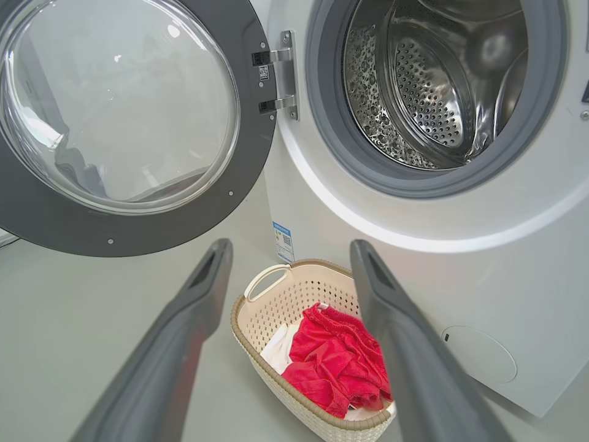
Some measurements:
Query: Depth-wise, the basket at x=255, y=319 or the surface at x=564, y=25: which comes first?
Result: That would be the surface at x=564, y=25.
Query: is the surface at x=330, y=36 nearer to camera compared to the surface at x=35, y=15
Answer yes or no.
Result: no
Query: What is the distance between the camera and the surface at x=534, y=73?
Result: It's 289 mm away.
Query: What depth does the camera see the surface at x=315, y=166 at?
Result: Depth: 563 mm.
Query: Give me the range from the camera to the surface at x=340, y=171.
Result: Estimated at 527 mm.
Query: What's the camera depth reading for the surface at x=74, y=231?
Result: Around 402 mm.
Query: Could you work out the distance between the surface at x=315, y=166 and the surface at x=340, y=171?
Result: It's about 56 mm.
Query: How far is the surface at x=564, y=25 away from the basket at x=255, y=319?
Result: approx 545 mm
